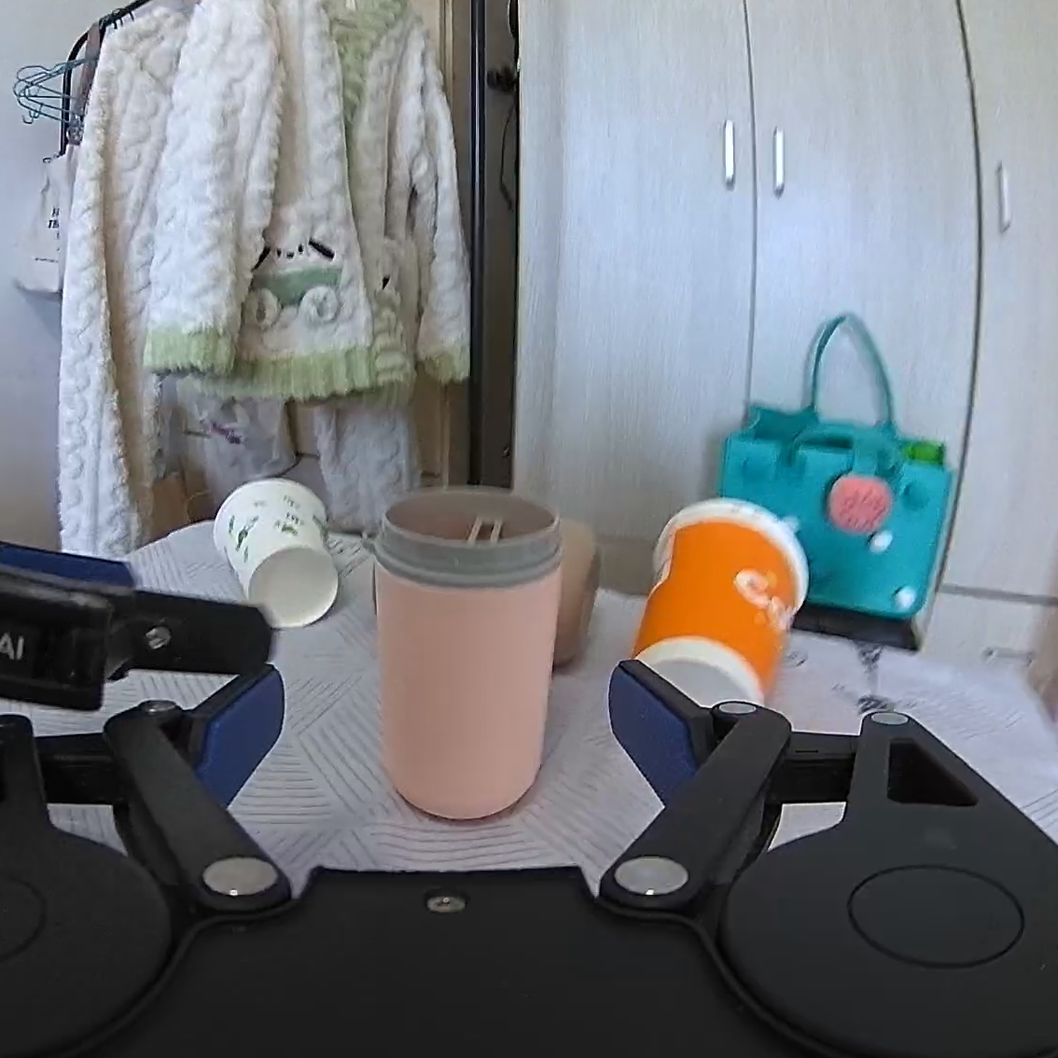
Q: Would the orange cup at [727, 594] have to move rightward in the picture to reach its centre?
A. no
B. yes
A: A. no
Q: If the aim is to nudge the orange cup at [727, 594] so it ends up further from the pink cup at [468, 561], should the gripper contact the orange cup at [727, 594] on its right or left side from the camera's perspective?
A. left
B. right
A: A. left
